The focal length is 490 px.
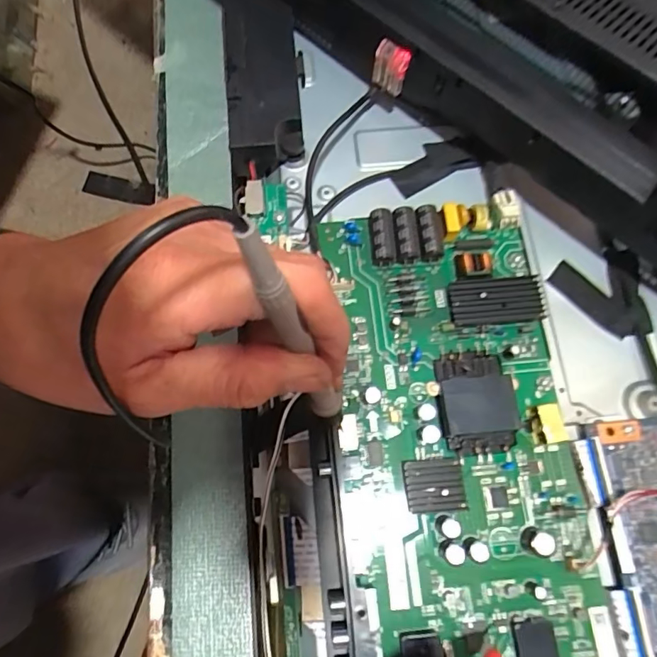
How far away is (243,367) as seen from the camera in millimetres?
163

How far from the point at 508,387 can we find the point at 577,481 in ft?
0.193

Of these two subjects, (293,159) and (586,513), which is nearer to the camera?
(586,513)

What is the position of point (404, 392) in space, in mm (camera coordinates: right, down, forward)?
(41, 34, 263)

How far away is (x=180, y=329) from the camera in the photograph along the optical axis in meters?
0.149

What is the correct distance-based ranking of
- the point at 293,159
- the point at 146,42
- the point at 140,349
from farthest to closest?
the point at 146,42
the point at 293,159
the point at 140,349

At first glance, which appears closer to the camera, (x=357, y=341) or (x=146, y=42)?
(x=357, y=341)

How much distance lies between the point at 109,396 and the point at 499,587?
0.660 feet

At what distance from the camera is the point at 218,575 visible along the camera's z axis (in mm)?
280

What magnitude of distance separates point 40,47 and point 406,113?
682mm

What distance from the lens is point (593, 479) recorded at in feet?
0.821

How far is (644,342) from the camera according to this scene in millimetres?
281

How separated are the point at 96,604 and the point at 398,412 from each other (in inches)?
18.50

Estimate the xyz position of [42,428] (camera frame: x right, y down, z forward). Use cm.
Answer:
(-34.3, 12.0, 58.4)

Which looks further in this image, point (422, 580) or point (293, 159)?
point (293, 159)

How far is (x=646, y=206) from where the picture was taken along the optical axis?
9.76 inches

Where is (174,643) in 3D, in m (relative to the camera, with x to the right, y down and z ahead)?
(-0.086, 0.176, 0.271)

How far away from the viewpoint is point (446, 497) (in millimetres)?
239

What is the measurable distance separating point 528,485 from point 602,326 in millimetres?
108

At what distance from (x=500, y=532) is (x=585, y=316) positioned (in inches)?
5.35

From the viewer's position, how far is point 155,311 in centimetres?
14.3

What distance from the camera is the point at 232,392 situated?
0.166 meters

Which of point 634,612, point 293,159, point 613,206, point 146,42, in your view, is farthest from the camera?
point 146,42
